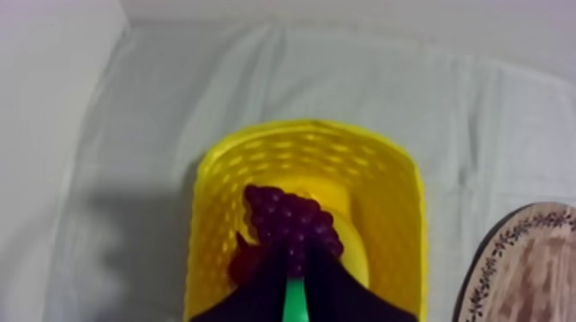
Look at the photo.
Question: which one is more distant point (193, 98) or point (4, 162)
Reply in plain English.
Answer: point (193, 98)

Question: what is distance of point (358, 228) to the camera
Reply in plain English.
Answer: Somewhere near 13.9 in.

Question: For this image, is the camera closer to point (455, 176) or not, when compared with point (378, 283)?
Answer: no

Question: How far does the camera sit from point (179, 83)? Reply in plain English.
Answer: Close to 17.7 in.

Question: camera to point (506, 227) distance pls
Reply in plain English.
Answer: That's 14.1 in.

